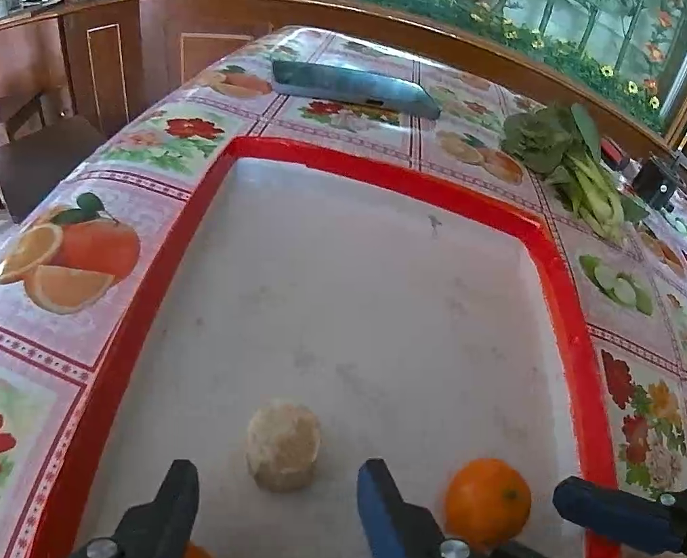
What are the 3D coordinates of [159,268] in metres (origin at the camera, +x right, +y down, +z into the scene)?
(-0.073, -0.006, 0.157)

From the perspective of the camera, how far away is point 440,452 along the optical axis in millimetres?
156

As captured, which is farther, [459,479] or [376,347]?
[376,347]

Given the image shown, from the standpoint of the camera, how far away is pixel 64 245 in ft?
0.578

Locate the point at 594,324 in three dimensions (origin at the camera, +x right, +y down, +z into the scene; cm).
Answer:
(17.1, 2.1, 24.4)

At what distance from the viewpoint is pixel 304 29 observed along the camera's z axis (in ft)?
1.768

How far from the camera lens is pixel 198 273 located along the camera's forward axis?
18.7 centimetres

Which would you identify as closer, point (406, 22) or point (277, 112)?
point (277, 112)

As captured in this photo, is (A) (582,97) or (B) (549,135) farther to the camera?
(A) (582,97)

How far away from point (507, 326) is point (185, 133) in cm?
24.2

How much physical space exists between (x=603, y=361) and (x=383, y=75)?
38.3 cm

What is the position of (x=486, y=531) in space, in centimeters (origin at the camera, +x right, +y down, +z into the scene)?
(5.3, 8.2, 11.7)

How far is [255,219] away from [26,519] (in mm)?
183

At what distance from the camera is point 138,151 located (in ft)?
0.796

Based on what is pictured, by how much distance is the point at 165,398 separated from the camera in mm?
142

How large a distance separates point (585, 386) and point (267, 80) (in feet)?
1.176

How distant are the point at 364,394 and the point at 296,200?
125 millimetres

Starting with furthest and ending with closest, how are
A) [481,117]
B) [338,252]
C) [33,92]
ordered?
1. [33,92]
2. [481,117]
3. [338,252]

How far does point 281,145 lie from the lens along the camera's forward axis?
0.235 m

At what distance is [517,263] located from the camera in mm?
254

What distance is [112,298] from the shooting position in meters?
0.166

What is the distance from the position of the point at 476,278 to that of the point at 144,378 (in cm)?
18.3

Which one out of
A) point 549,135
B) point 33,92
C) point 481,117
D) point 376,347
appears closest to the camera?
point 376,347
